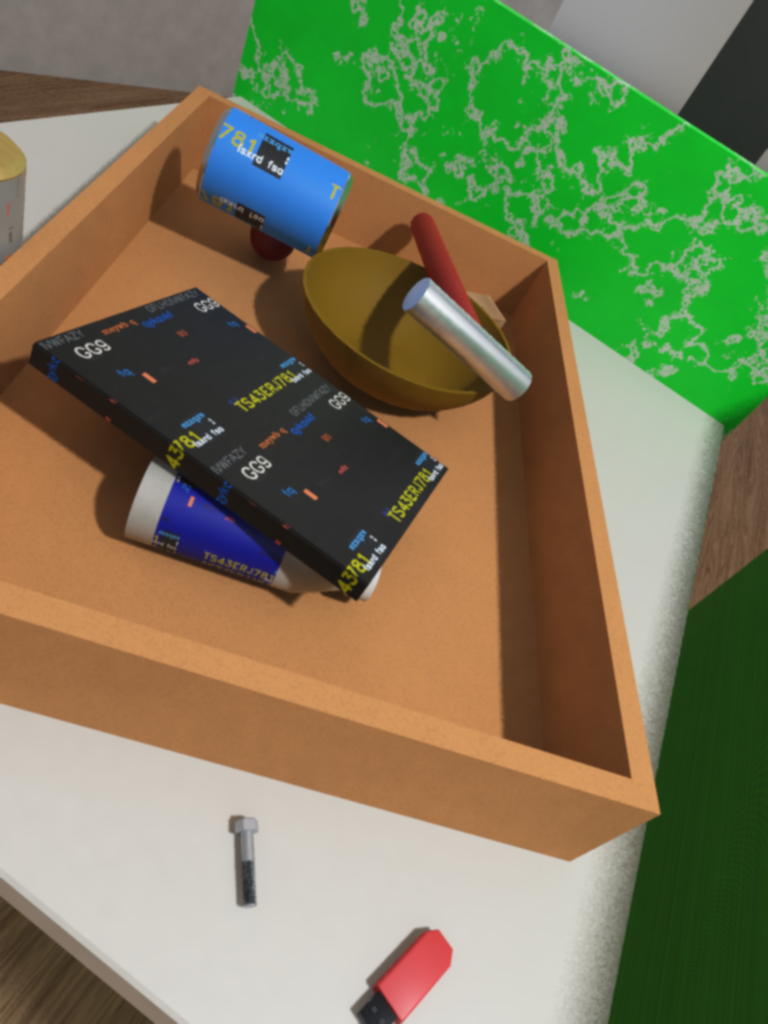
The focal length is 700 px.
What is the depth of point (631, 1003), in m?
0.582
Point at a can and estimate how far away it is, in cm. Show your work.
Pixel: (272, 182)
Edges: (207, 148), (337, 216)
Size in pixels = √((337 - 207)² + (216 - 148)²) = 147 px
Physical size ≈ 10.8 cm
Depth = focal length · physical size / size in pixels = 700 · 10.8 / 147 = 51.4 cm
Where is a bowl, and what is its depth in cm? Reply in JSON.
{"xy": [385, 331], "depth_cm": 64.6}
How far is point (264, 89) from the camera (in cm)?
88.0
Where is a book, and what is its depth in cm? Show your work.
Pixel: (250, 430)
Edges: (103, 319), (402, 535)
Size in pixels = √((402 - 103)² + (535 - 319)²) = 369 px
Physical size ≈ 21.5 cm
Depth = focal length · physical size / size in pixels = 700 · 21.5 / 369 = 40.8 cm
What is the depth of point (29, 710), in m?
0.318
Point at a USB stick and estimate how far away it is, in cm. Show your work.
Pixel: (408, 980)
Edges: (389, 967), (424, 996)
Size in pixels = √((424 - 389)² + (996 - 967)²) = 45 px
Physical size ≈ 1.9 cm
Depth = focal length · physical size / size in pixels = 700 · 1.9 / 45 = 29.6 cm
